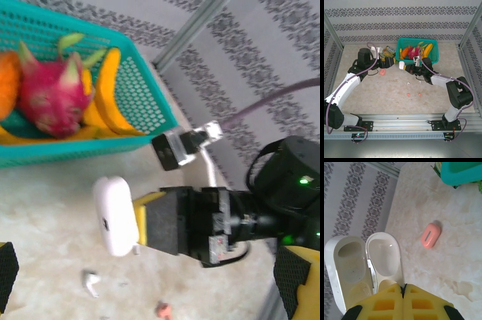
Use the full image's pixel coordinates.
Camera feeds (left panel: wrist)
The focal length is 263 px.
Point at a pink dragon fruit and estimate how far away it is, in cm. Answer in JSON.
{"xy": [54, 93], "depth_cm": 36.6}
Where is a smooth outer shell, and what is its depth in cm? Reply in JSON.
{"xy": [114, 213], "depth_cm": 19.1}
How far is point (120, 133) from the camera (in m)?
0.485
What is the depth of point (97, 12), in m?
0.556
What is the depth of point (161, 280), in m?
0.433
